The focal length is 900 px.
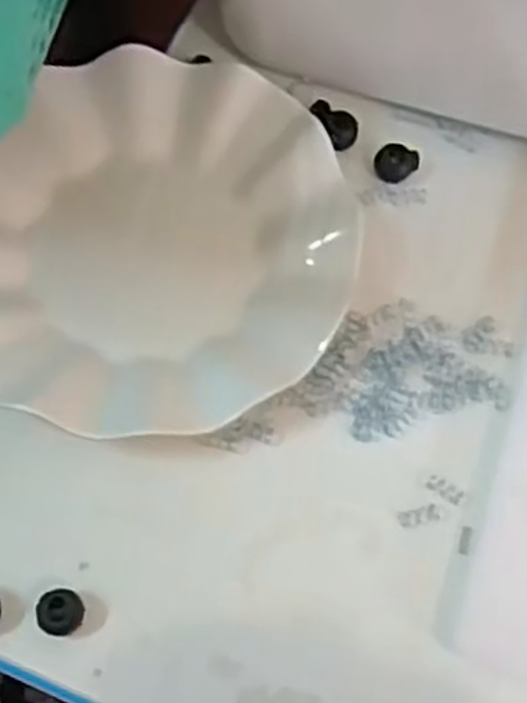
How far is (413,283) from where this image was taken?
0.414 m

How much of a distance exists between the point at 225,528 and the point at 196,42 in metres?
0.249

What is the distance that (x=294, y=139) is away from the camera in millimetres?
421

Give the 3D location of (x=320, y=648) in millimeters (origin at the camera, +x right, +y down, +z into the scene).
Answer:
(22, 116, 340)

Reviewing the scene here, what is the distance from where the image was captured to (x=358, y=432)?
380 millimetres

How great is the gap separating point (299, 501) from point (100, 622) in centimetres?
9.3

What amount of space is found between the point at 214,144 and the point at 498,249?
139mm

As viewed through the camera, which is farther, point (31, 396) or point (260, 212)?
point (260, 212)

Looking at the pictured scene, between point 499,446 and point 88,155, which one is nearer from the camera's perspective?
point 499,446

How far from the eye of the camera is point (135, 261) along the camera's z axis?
40.8 cm

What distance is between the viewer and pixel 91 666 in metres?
0.332

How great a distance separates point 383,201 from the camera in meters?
0.434

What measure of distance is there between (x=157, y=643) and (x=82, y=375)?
114mm

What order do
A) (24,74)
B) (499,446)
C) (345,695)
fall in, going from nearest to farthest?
(24,74)
(345,695)
(499,446)

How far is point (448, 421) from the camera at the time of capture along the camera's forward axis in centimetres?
38.5

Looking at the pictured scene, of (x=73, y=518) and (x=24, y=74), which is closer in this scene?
(x=24, y=74)

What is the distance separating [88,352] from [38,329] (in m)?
0.024

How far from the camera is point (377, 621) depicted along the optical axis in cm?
34.6

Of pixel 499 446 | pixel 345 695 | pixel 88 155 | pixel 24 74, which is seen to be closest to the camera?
pixel 24 74

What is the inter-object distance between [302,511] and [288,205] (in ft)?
0.454

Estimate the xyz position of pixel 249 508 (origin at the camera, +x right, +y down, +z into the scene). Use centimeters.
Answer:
(-0.6, 6.5, 36.4)

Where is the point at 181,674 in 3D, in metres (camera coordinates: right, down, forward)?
(-0.032, 0.125, 0.334)

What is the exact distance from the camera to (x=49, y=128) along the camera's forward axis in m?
0.422
